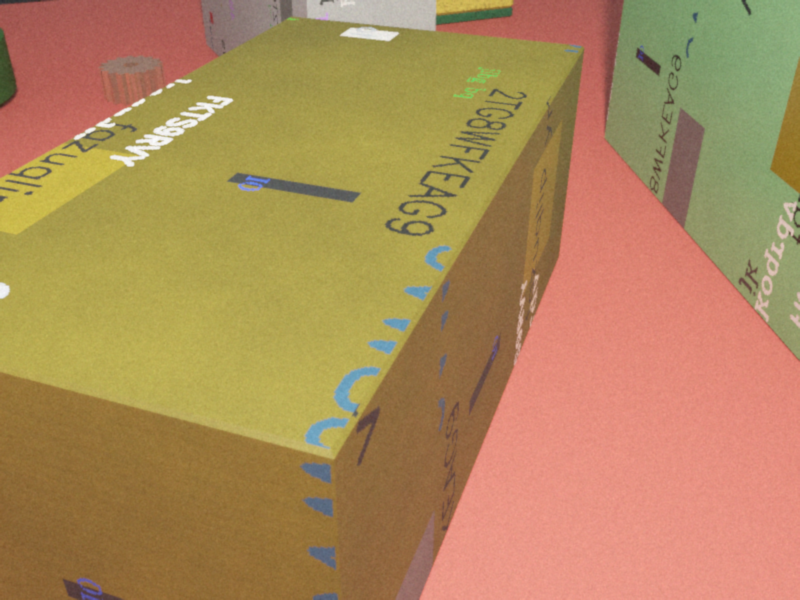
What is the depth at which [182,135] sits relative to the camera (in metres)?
0.20

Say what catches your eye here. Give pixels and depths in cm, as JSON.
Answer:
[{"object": "gear", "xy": [131, 79], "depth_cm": 42.7}]

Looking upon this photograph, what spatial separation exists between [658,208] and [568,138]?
0.287ft

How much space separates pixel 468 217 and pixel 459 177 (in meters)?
0.02

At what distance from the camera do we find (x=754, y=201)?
271 mm

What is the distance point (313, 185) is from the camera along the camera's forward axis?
0.18 metres

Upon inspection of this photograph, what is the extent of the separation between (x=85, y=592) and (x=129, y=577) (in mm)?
14

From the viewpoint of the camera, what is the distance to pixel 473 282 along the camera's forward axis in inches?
6.76

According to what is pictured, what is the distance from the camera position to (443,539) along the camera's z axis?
0.636ft

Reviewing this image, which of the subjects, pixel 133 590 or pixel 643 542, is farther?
pixel 643 542

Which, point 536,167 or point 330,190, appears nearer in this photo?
point 330,190

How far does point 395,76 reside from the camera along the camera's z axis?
0.24 meters

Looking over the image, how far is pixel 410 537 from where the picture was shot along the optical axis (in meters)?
0.16

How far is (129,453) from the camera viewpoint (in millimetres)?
124

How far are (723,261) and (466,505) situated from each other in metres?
0.15

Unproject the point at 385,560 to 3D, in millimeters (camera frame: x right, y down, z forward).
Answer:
(-2, 45, 146)

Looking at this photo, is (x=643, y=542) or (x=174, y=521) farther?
(x=643, y=542)

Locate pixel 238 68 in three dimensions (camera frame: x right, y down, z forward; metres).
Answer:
(-0.046, -0.066, 0.243)
